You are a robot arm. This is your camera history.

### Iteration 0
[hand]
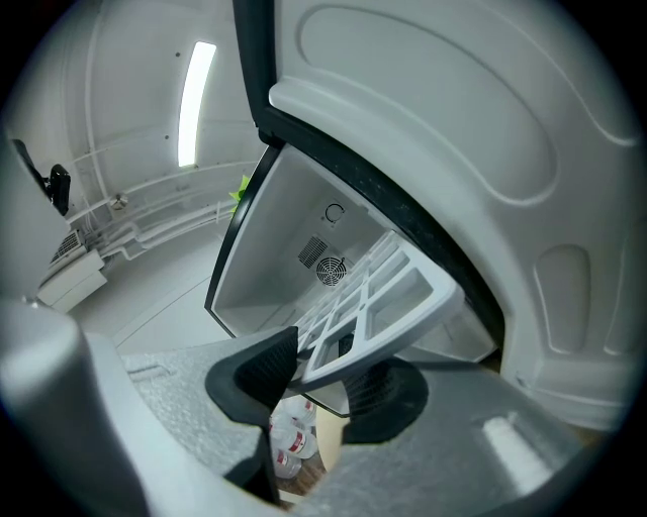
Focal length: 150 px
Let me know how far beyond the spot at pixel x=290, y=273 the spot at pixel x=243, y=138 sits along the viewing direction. It's 1.95 m farther away.
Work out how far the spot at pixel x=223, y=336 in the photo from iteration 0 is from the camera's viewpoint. Maybe 1.64 m.
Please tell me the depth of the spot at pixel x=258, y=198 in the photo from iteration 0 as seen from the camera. I'd say 0.21 m.

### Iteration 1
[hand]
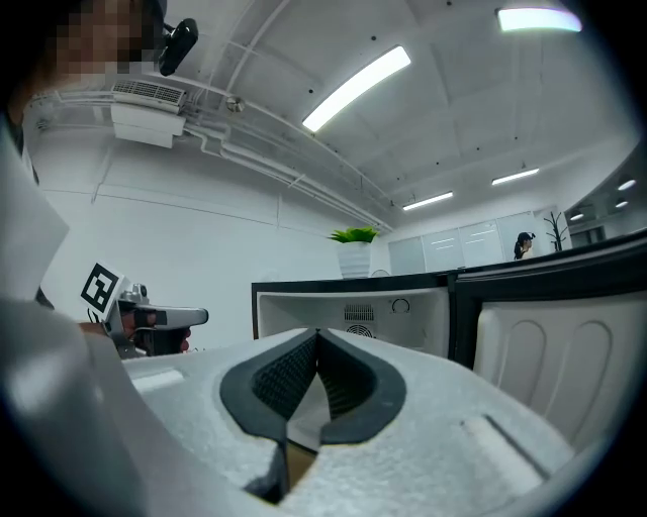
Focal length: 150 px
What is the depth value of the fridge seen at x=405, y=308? Close to 0.37 m.
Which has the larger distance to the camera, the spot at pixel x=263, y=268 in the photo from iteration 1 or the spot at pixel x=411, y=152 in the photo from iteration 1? The spot at pixel x=411, y=152 in the photo from iteration 1 is further.
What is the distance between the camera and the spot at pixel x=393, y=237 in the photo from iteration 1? Around 4.62 m.
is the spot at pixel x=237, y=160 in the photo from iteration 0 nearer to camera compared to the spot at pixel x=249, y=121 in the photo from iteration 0 no
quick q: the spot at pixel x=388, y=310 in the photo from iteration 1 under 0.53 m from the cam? yes
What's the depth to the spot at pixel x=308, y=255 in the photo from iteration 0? Estimated at 0.38 m.
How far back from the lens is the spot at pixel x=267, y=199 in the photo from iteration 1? It's 2.38 m away.
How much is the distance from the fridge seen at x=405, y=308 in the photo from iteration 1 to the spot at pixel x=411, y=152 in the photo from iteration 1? It's about 3.61 m.
